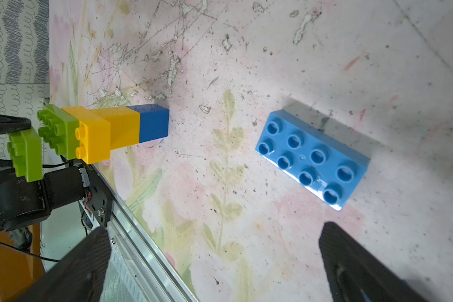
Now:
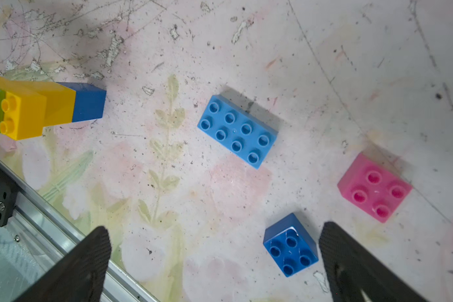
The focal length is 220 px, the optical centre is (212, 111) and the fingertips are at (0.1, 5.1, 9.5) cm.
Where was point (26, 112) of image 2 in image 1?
[93, 138]
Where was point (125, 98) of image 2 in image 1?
[185, 118]
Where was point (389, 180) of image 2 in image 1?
out of view
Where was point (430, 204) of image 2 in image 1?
out of view
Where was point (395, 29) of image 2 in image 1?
out of view
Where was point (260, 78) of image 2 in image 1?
[336, 84]
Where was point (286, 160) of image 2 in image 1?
[387, 200]
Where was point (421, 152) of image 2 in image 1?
out of view
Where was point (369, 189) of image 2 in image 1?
out of view
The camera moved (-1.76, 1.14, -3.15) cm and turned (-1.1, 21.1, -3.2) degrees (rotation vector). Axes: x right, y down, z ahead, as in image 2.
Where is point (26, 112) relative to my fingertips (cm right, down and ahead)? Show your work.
Same point in image 1: (93, 138)
Lens distortion: small
With the camera's turn undone = (93, 138) rotated by (1.1, -21.1, 3.2) degrees = (-47, 131)
Disparity in x = -47 - 26 = -73 px
Pixels from centre = -47 - 212 = -259 px
Depth = (focal length · move right - pixels from centre · move ahead) / disparity = (220 · (-1.76) - (-259) · (-3.15)) / (-73) = (-387.2 - 815.85) / (-73) = -1203.05 / (-73) = 16.5 cm
Right of the camera = (x - centre x) · depth / focal length = (26 - 212) · 16.5 / 220 = -13.9 cm
Down from the camera = (y - centre y) · depth / focal length = (112 - 111) · 16.5 / 220 = 0.1 cm
Offset = (right, down, depth) - fingertips = (-13.9, 0.1, 16.5) - (0.1, 5.1, 9.5) = (-14.0, -5.0, 7.0) cm
Would the fingertips close on that exact spot? no
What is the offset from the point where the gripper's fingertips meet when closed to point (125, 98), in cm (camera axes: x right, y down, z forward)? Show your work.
Same point in image 1: (185, 118)
Lens distortion: small
With the camera's turn undone = (185, 118) rotated by (1.1, -21.1, 3.2) degrees = (94, 110)
Disparity in x = 94 - 125 = -31 px
Pixels from centre = 94 - 212 = -118 px
Depth = (focal length · move right - pixels from centre · move ahead) / disparity = (220 · (-1.76) - (-118) · (-3.15)) / (-31) = (-387.2 - 371.7) / (-31) = -758.9 / (-31) = 24.5 cm
Right of the camera = (x - centre x) · depth / focal length = (125 - 212) · 24.5 / 220 = -9.7 cm
Down from the camera = (y - centre y) · depth / focal length = (98 - 111) · 24.5 / 220 = -1.4 cm
Offset = (right, down, depth) - fingertips = (-9.7, -1.4, 24.5) - (0.1, 5.1, 9.5) = (-9.8, -6.5, 15.0) cm
Would the fingertips close on that exact spot? no
